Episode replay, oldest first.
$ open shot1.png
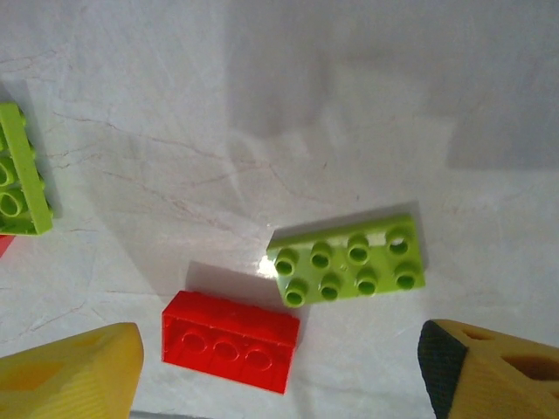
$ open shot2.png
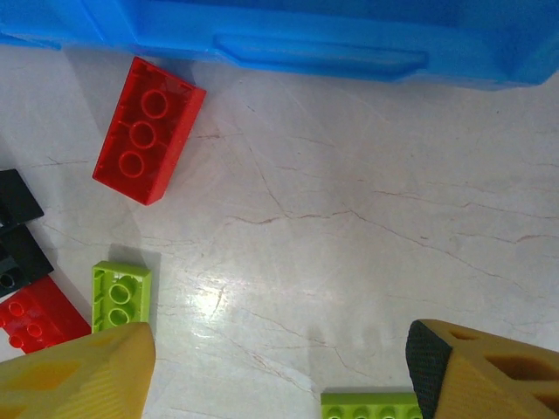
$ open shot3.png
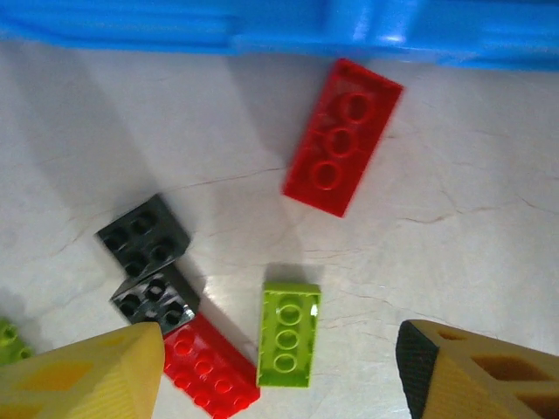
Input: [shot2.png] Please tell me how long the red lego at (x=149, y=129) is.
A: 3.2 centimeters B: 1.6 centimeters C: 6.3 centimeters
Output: C: 6.3 centimeters
